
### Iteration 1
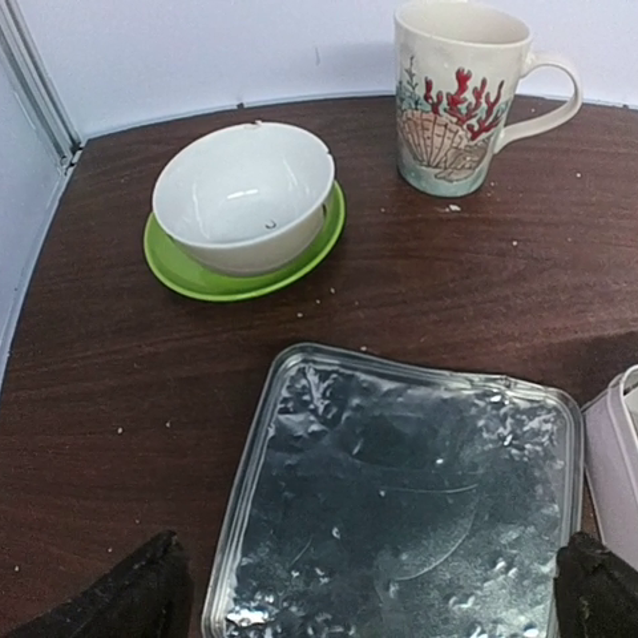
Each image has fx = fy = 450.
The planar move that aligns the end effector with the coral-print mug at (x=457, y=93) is 2.1 inches right and 4.8 inches up.
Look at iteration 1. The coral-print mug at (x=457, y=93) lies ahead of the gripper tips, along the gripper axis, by 9.1 inches.

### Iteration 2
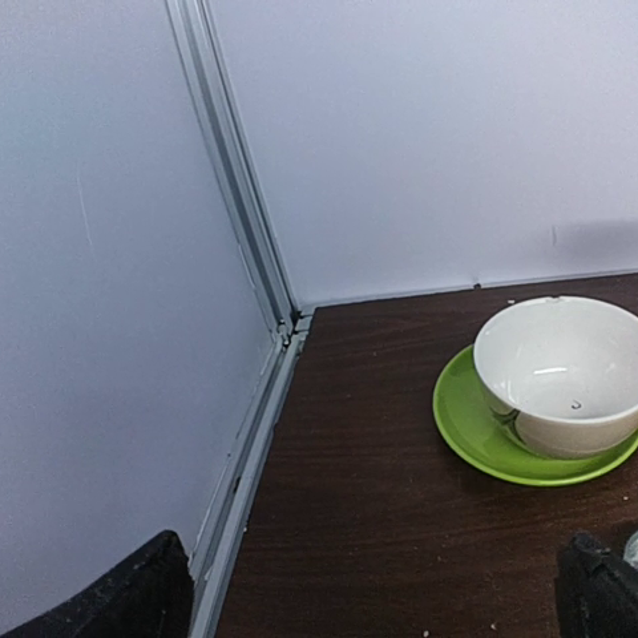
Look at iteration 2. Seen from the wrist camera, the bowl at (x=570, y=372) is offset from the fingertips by 5.5 inches right.

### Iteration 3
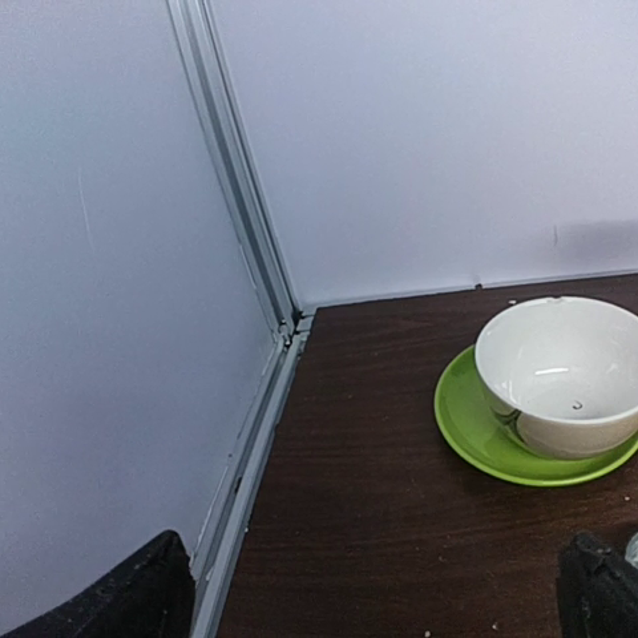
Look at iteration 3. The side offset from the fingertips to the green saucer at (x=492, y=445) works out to 2.9 inches right.
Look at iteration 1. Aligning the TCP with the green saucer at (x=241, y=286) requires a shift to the left.
